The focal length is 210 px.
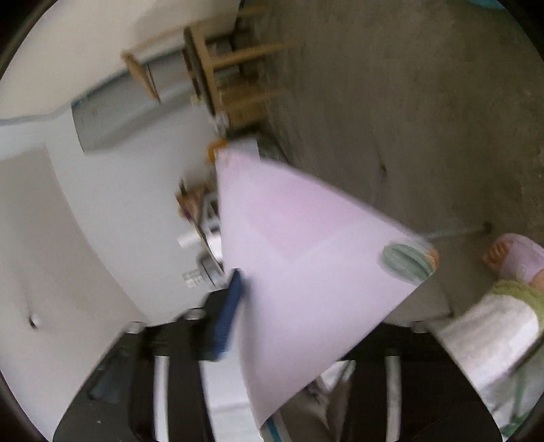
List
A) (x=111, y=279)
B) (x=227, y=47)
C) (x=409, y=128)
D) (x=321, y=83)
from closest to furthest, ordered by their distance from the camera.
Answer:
(x=409, y=128) → (x=321, y=83) → (x=227, y=47) → (x=111, y=279)

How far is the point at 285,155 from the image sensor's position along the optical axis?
1523 mm

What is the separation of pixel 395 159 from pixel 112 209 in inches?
112.39

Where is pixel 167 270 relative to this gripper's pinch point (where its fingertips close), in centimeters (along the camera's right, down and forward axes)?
(-154.4, 61.2, 246.3)

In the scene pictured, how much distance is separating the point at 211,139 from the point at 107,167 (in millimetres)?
1355

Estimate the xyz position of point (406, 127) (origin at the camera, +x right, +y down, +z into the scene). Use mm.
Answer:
(313, -235, 401)

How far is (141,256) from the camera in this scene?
94.10 inches

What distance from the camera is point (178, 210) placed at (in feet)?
7.67

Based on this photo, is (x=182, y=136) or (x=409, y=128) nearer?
(x=409, y=128)

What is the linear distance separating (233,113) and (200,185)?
3.569 ft

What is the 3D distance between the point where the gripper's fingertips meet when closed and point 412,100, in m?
0.48

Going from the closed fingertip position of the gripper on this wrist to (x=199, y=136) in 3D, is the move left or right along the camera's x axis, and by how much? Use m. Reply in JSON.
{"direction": "left", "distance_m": 0.857}

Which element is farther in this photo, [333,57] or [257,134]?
[257,134]

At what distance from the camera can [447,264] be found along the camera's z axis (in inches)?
16.54

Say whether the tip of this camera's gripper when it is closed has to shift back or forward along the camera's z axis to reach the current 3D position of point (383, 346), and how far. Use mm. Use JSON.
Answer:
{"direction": "back", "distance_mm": 76}

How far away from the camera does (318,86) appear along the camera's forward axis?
2.213 feet

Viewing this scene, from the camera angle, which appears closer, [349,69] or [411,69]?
[411,69]

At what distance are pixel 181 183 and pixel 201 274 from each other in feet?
3.95

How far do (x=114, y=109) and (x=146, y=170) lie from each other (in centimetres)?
85.9

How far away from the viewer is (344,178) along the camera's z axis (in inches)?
33.23

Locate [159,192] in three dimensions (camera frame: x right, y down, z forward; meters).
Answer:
(-1.395, -0.367, 2.184)

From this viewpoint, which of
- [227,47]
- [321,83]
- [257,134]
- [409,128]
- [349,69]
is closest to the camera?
[409,128]

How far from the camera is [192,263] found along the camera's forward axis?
8.758 feet

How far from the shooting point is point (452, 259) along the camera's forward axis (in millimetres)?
399

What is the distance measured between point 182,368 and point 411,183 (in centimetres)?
59.7

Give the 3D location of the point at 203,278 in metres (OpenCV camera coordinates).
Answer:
(-0.585, 0.434, 1.547)

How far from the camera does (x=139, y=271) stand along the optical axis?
8.088 feet
